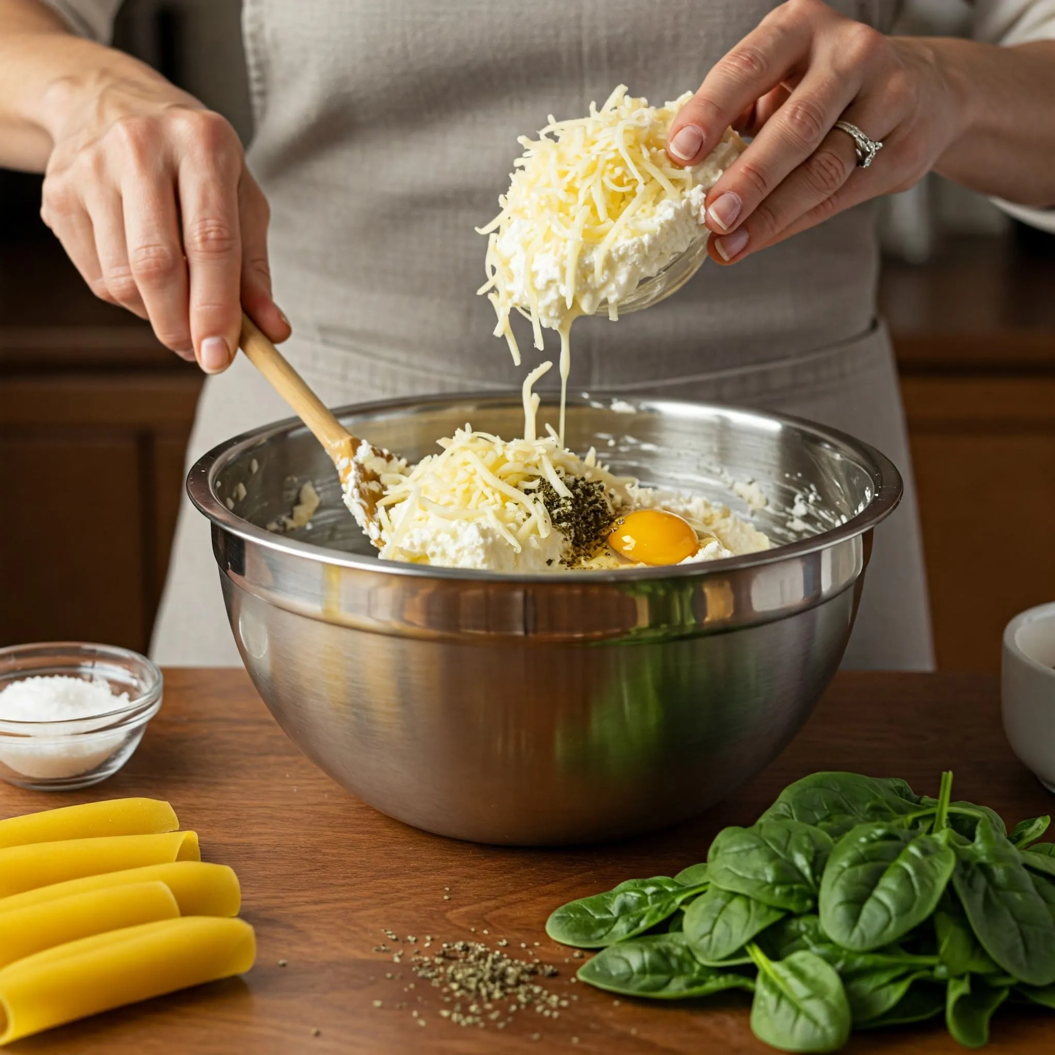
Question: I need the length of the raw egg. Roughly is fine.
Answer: 0.04 m

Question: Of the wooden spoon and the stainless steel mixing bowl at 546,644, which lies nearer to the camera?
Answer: the stainless steel mixing bowl

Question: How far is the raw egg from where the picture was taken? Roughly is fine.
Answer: 0.84 m

